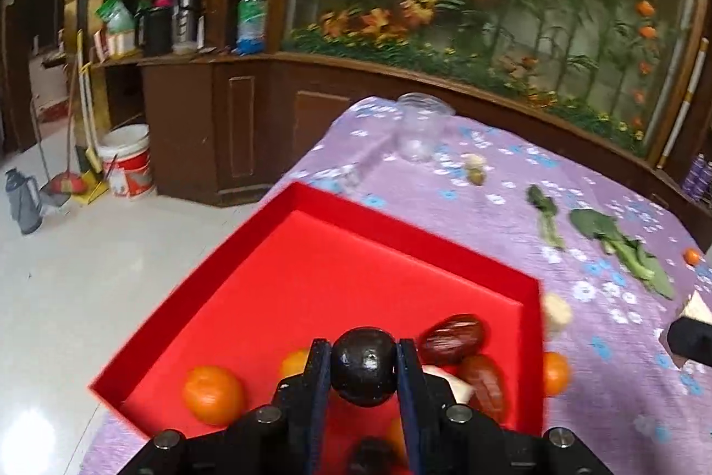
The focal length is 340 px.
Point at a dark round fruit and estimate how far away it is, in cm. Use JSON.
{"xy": [363, 365], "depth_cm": 11.1}
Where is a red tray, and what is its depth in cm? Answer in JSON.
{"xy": [309, 268], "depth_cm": 26.2}
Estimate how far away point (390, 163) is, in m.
0.455
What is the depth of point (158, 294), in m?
1.118
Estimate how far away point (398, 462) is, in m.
0.154
